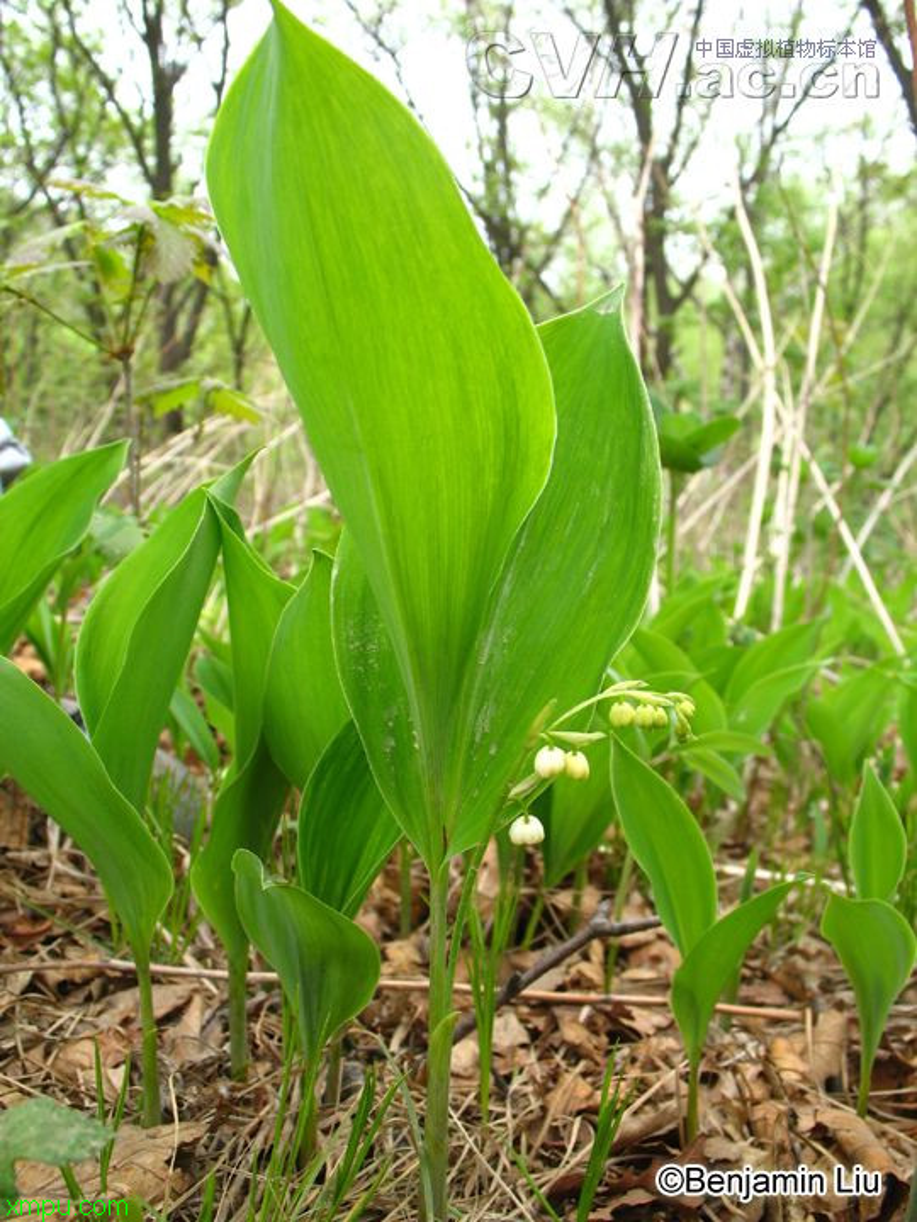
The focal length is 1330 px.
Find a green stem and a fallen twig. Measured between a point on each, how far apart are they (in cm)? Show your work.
Green stem: at (148, 1048), depth ≈ 34.2 cm
Fallen twig: at (559, 958), depth ≈ 37.8 cm
Difference in the image plane ≈ 10.9 cm
Depth difference = 37.8 − 34.2 = 3.6 cm
Distance = √(difference in the image plane² + depth difference²) = √(10.9² + 3.6²) = 11.5 cm
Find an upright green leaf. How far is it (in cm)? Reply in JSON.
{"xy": [527, 605], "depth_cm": 31.0}
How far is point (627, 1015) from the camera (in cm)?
44.4
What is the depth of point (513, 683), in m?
0.310
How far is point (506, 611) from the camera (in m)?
0.309
